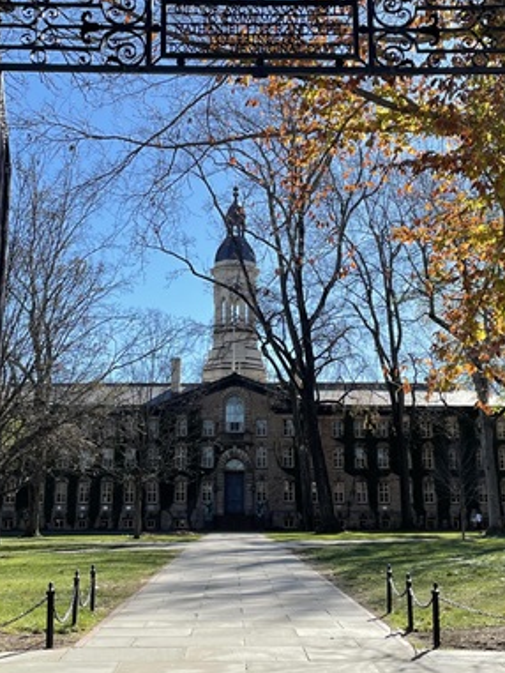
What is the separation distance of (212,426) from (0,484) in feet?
144

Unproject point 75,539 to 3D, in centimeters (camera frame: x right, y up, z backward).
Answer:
(-756, -857, -4474)

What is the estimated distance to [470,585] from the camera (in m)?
19.8

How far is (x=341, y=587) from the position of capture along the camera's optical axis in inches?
822

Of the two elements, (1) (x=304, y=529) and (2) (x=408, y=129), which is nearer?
(2) (x=408, y=129)

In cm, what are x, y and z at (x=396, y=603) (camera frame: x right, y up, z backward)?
(237, -436, -1742)

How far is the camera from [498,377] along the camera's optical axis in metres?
14.4

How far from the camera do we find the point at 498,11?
648 cm

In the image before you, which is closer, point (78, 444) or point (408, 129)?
point (408, 129)

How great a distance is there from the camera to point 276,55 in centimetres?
599

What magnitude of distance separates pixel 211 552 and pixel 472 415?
3634cm

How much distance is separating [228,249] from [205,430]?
14518 millimetres

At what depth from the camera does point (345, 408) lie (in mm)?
67565

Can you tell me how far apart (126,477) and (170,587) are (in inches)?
1445

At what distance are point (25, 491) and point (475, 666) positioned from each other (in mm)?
64908

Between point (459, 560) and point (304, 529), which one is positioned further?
point (304, 529)

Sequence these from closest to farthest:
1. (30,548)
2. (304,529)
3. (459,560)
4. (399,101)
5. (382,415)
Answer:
(399,101)
(459,560)
(30,548)
(304,529)
(382,415)

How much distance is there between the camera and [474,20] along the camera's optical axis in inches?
304

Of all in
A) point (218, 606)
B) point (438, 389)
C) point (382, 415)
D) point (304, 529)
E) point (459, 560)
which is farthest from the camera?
point (382, 415)

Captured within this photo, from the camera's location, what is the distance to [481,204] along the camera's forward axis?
12.7m

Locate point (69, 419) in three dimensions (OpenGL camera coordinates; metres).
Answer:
(-6.13, -2.74, -34.92)

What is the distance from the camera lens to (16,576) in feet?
73.7

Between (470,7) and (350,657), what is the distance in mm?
8187
